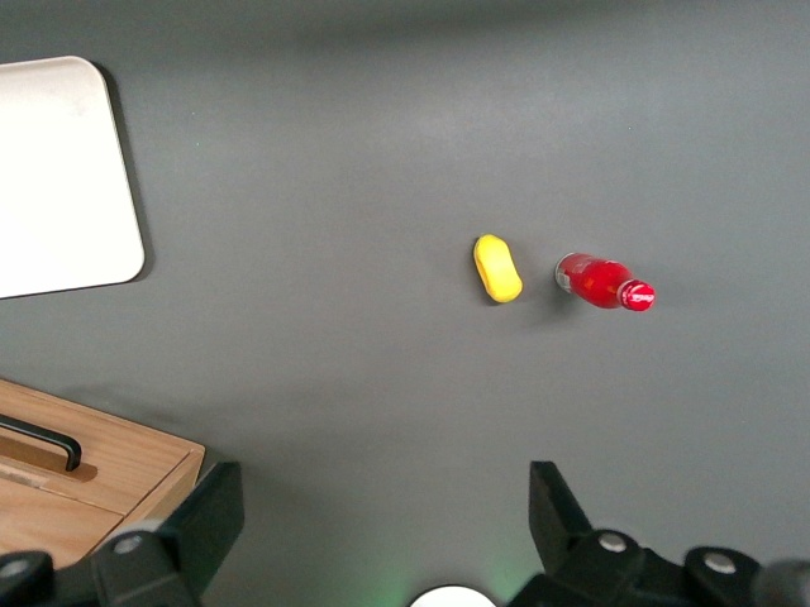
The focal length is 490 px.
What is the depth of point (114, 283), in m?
0.61
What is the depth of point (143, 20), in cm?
56.5
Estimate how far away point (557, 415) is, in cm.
65.9
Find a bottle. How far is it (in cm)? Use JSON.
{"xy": [600, 281], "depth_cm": 49.8}
